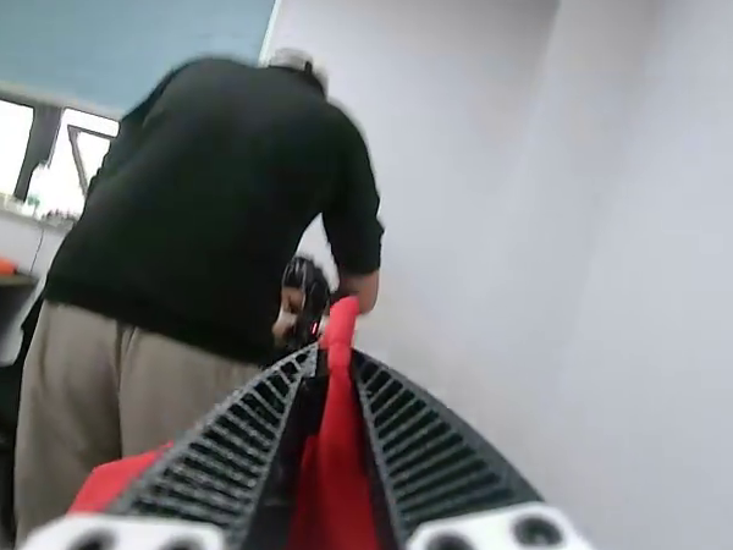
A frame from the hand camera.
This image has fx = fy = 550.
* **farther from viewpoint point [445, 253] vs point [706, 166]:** Point [445, 253]
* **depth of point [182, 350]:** 66.4 centimetres
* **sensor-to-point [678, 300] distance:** 85.4 centimetres
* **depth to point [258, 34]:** 184.7 centimetres
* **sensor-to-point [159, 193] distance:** 66.4 centimetres
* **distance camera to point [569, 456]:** 100.1 centimetres
